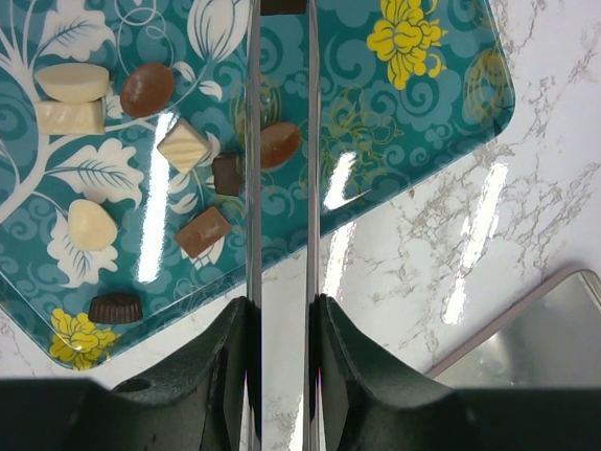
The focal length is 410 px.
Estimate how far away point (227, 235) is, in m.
0.296
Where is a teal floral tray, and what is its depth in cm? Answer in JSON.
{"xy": [417, 83], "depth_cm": 27.6}
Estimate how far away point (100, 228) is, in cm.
26.4
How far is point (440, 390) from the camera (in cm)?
6.7
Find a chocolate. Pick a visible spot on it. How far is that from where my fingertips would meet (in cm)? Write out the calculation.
Where the fingertips would meet: at (282, 304), depth ≈ 14.9 cm
Chocolate: at (210, 225), depth ≈ 27.5 cm
Ahead = object depth − fingertip depth = 27.5 − 14.9 = 12.6 cm
Right of the fingertips ≈ -5.0 cm
Down from the fingertips ≈ -3.7 cm
Straight-line distance = √(ahead² + right² + down²) = √(12.6² + (-5.0)² + (-3.7)²) = 14.1 cm
